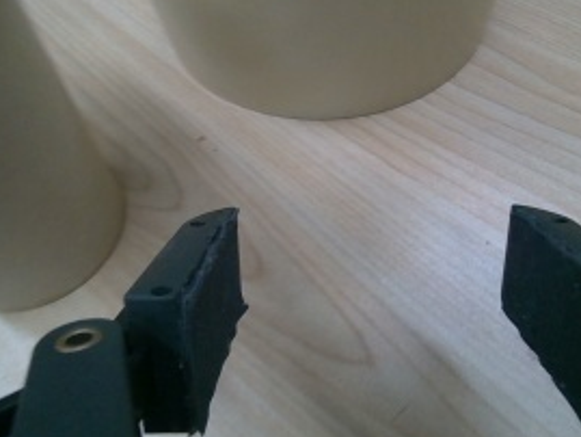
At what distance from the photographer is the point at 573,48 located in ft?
0.56

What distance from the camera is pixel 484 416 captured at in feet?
0.38

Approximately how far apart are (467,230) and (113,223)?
0.11 metres

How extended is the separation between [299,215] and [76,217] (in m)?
0.06

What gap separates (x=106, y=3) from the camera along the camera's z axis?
0.689ft

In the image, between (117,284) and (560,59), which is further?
(560,59)

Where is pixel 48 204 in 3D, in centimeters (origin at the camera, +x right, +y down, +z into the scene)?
(-5.8, -0.3, 11.8)

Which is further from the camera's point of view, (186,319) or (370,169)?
(370,169)

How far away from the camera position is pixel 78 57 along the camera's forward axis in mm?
194

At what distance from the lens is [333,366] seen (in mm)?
125

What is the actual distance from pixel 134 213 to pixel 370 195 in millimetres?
76

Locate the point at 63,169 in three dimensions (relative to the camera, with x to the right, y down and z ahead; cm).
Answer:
(-5.5, -1.2, 11.9)

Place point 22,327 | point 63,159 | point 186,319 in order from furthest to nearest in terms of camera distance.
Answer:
point 22,327
point 63,159
point 186,319

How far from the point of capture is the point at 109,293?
14.2cm

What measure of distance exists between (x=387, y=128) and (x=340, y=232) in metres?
0.04

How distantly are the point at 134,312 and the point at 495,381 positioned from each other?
96 mm

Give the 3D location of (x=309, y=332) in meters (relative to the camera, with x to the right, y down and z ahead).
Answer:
(0.006, 0.031, 0.130)

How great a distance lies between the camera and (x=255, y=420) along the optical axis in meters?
0.12

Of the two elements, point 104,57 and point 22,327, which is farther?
point 104,57

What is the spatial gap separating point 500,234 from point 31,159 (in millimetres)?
125

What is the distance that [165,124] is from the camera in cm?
17.2

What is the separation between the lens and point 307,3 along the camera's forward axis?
0.12m

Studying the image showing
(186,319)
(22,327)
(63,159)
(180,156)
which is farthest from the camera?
(180,156)
